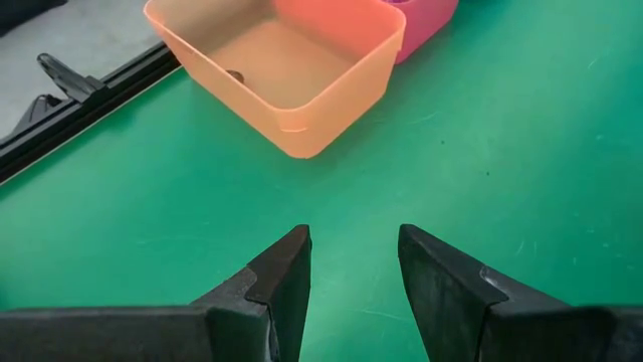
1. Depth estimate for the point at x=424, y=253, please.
3.3 in
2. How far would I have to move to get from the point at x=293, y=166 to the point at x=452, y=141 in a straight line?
5.3 in
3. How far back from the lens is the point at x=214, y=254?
9.4 in
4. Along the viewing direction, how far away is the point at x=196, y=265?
9.3 in
